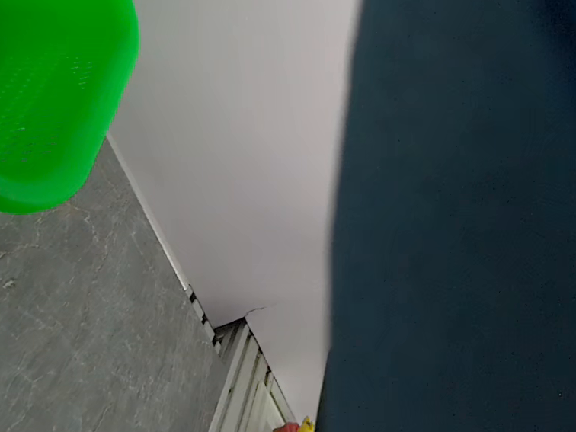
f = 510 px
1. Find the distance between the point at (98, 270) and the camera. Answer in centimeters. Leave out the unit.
50.4
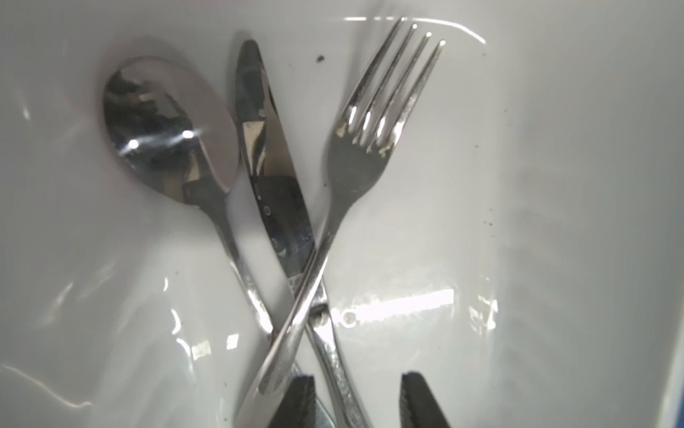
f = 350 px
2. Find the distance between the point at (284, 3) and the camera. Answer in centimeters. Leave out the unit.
11.0
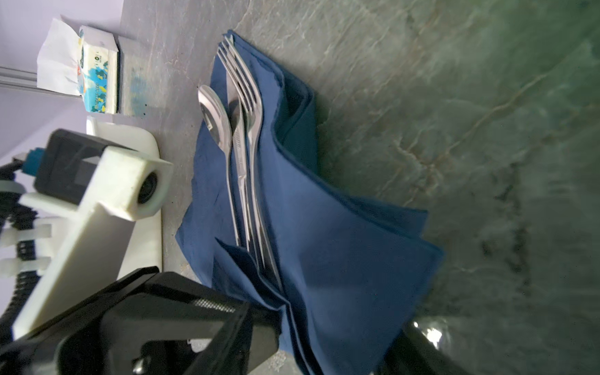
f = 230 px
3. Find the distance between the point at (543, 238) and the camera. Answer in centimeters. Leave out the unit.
5.9
